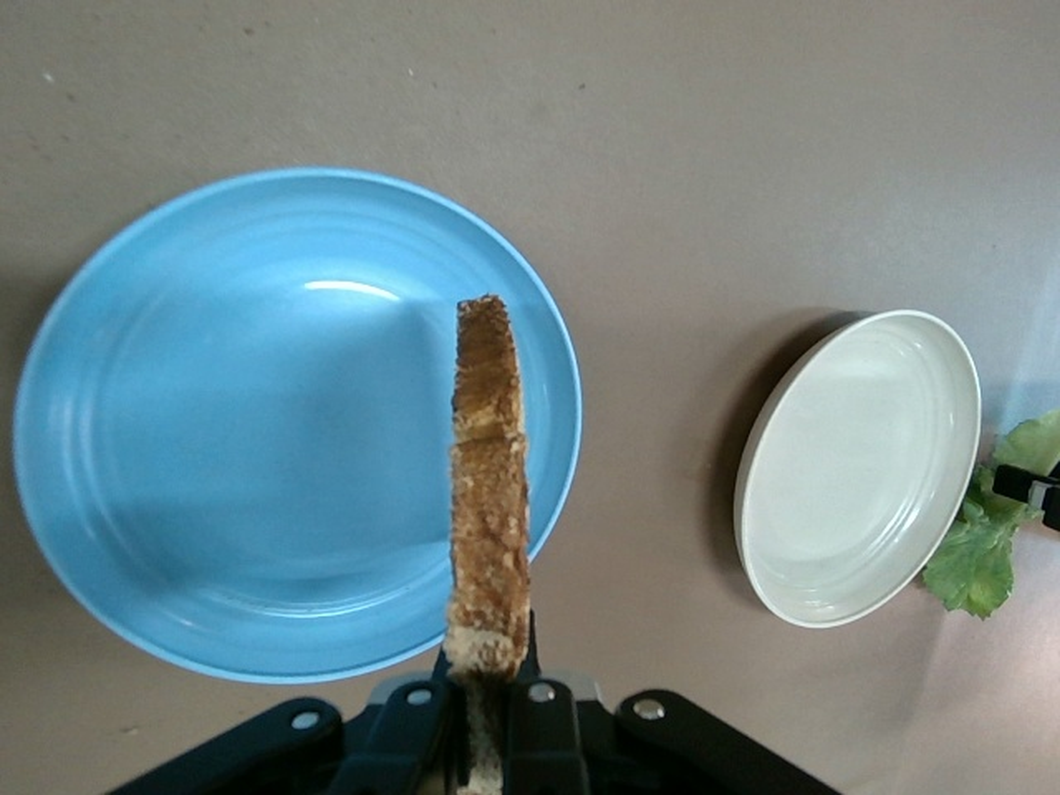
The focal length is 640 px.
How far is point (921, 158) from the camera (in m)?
0.37
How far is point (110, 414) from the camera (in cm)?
21.5
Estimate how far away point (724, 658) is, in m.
0.41
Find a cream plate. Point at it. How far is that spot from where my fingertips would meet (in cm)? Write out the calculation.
Where the fingertips would meet: pixel (495, 647), depth ≈ 16.4 cm
Cream plate: pixel (858, 456), depth ≈ 40.1 cm
Ahead = object depth - fingertip depth = 40.1 - 16.4 = 23.7 cm
Right of the fingertips ≈ 21.3 cm
Down from the fingertips ≈ -3.0 cm
Straight-line distance = √(ahead² + right² + down²) = √(23.7² + 21.3² + (-3.0)²) = 32.0 cm
